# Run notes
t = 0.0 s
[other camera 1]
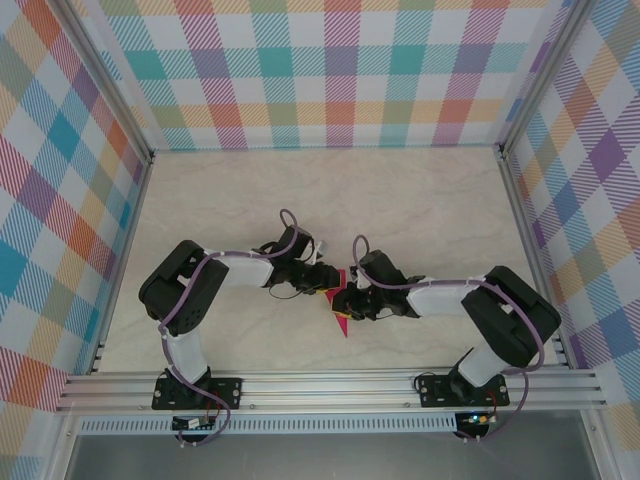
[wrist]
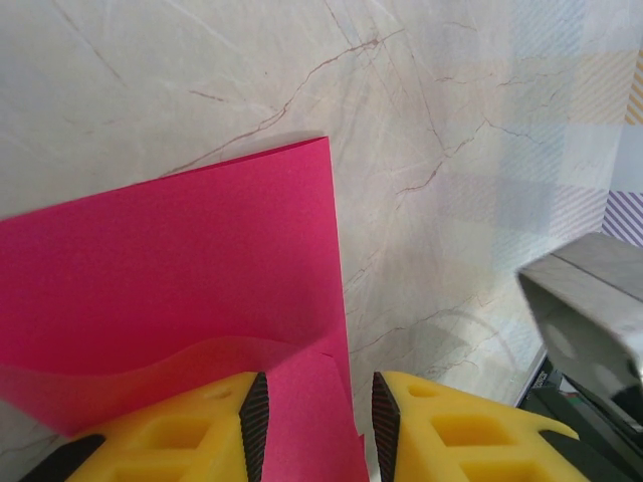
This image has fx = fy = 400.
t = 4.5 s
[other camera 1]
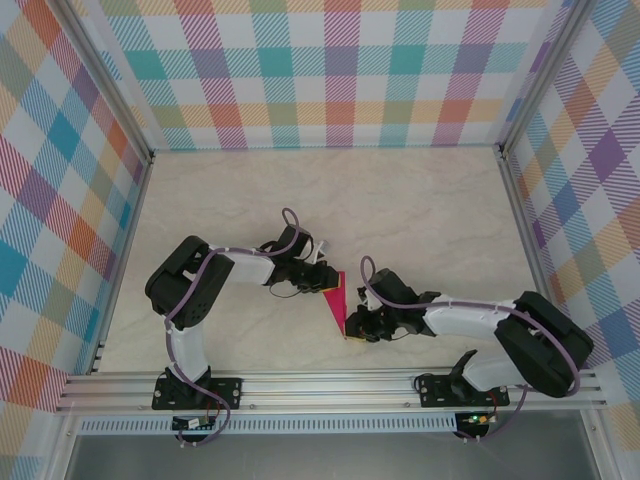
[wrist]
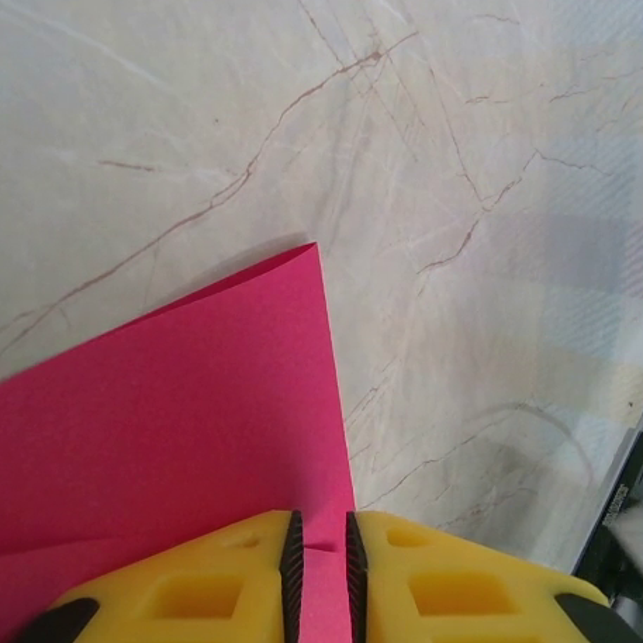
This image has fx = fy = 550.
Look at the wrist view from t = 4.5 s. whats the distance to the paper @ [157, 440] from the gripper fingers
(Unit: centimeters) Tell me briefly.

The straight-line distance between the gripper tips and the paper @ [157, 440] is 3.6cm.

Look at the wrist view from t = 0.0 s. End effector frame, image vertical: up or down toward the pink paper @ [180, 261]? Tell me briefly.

In the gripper's camera frame, the direction toward the pink paper @ [180, 261] is up.

